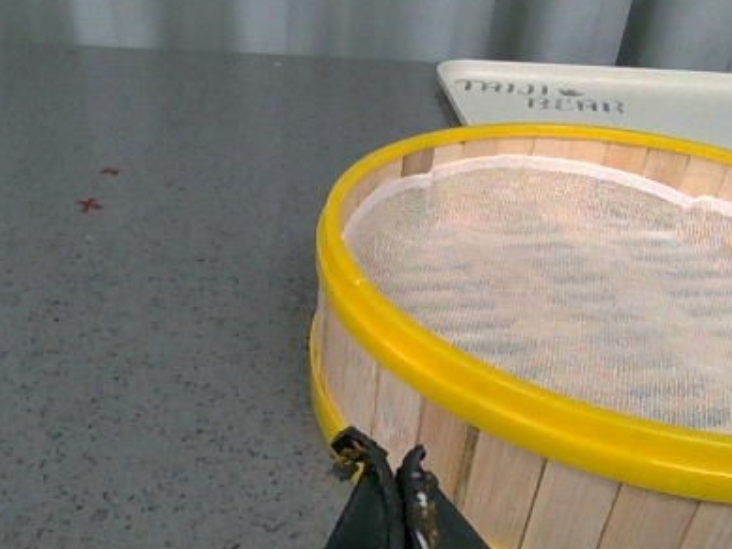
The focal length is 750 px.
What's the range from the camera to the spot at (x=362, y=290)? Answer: 21.5 cm.
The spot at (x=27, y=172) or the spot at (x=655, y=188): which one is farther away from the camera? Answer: The spot at (x=27, y=172).
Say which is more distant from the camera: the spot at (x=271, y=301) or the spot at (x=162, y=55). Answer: The spot at (x=162, y=55).
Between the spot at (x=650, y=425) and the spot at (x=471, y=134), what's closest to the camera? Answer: The spot at (x=650, y=425).
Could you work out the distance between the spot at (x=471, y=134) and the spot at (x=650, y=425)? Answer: 19.5 cm.
